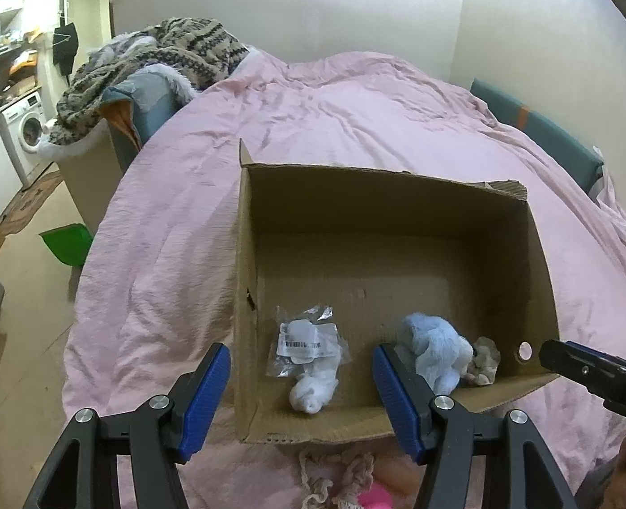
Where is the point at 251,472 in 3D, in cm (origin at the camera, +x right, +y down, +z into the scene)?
(-4.7, 16.9, 16.1)

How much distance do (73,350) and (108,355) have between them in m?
0.053

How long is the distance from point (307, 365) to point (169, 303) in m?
0.161

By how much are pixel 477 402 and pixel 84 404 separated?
377 millimetres

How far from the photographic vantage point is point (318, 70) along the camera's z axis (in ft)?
3.845

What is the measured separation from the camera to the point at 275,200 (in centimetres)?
22.9

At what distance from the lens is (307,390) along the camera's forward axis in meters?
0.202

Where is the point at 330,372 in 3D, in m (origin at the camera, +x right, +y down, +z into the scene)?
(0.016, 0.102, 0.224)

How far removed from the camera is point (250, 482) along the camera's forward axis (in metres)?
0.155

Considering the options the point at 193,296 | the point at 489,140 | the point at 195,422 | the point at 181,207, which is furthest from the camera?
the point at 489,140

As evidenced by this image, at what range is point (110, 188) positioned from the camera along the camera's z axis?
1.980 ft

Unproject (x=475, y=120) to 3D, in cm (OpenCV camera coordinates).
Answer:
(74.9, -63.0, 100.3)

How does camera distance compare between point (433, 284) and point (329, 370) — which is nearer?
point (329, 370)

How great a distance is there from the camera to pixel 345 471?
6.72 inches

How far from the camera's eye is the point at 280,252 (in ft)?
0.908

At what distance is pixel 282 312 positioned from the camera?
0.825 feet

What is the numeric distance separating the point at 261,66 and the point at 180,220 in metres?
0.859

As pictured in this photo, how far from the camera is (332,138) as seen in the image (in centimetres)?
63.7

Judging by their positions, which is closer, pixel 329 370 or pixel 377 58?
pixel 329 370

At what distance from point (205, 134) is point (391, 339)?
47.9cm

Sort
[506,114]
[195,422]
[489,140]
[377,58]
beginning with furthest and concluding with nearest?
[377,58]
[506,114]
[489,140]
[195,422]

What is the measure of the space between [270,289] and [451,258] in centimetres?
21.3
